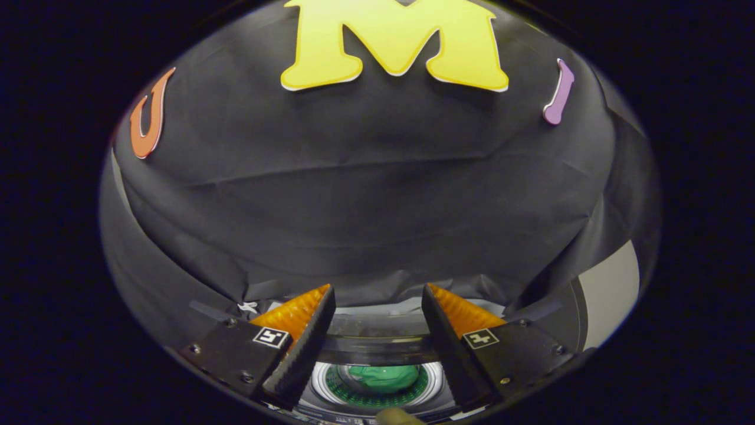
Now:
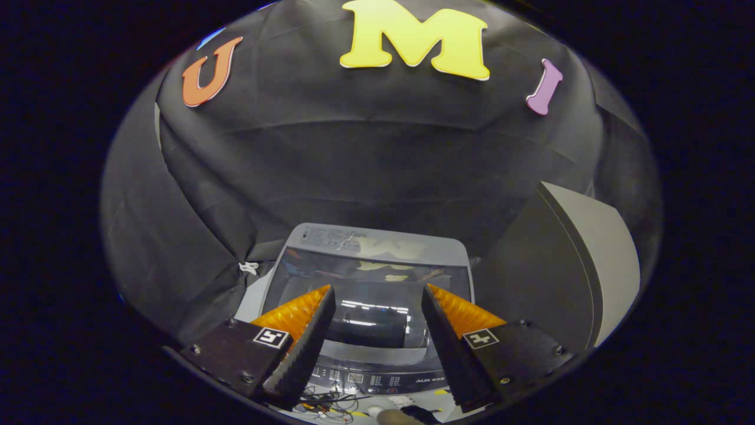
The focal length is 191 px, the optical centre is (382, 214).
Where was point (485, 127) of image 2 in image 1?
[494, 151]
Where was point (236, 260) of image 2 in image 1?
[234, 302]
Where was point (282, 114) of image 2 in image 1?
[231, 166]
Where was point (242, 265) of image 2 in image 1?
[241, 306]
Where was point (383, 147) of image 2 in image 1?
[367, 193]
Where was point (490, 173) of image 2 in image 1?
[497, 200]
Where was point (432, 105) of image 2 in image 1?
[427, 132]
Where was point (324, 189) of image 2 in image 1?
[306, 240]
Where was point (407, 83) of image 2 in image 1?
[391, 102]
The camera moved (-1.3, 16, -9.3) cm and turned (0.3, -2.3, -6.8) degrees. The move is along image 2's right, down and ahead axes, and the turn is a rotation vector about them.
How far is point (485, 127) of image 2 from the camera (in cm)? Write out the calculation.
In image 1: (494, 151)
Lens distortion: too large to triangulate
Depth ≈ 43.5 cm
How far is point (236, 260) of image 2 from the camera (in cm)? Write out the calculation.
In image 1: (234, 302)
Lens distortion: too large to triangulate
Depth ≈ 82.6 cm
